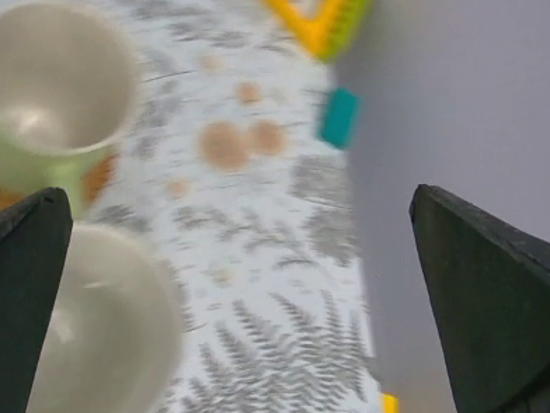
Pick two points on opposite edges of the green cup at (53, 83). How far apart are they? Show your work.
Physical span ≈ 10.3 cm
Endpoints: (14, 193), (82, 6)
Apparent span = sqrt((82 - 14)^2 + (193 - 6)^2) = 199 px
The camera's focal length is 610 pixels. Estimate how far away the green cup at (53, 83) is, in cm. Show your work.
Depth = focal length * physical span / apparent span = 610 * 10.3 / 199 = 31.6 cm
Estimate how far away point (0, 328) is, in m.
0.109
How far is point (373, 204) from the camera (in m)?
0.503
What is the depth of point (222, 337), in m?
0.384
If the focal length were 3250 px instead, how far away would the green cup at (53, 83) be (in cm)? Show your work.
Depth = focal length * physical span / apparent span = 3250 * 10.3 / 199 = 168.2 cm
